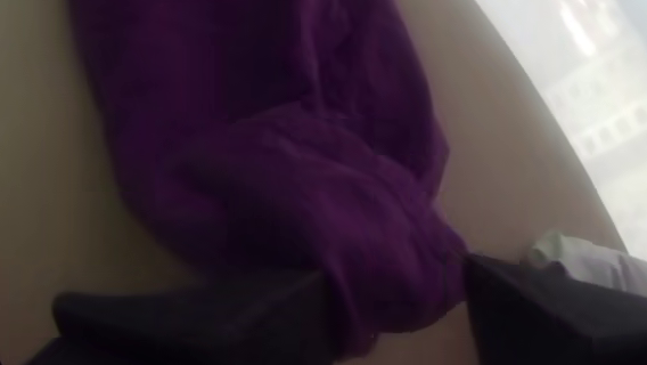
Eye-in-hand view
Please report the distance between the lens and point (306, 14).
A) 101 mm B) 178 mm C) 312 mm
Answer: C
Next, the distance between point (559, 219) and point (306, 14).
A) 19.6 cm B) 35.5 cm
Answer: B
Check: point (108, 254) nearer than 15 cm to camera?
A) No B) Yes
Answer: A
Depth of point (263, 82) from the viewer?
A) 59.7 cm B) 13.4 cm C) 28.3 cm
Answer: C
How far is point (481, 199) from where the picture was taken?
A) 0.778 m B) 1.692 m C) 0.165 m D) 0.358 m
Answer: D
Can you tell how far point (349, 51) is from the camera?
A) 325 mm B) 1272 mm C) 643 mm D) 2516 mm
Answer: A
